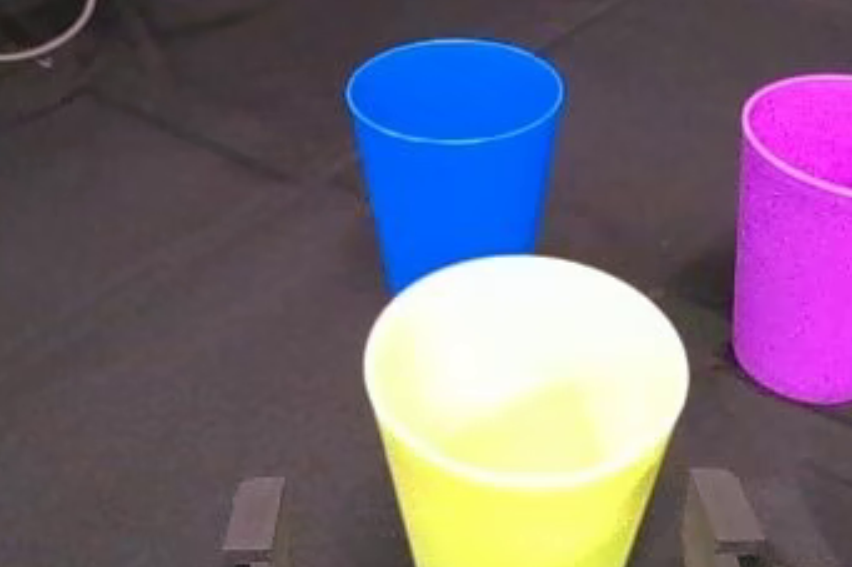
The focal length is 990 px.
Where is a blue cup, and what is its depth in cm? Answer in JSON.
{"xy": [450, 151], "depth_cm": 26.5}
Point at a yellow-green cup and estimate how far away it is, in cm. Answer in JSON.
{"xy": [523, 453], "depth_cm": 23.7}
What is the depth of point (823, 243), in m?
0.252
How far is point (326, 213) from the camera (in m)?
0.379
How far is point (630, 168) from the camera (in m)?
0.401
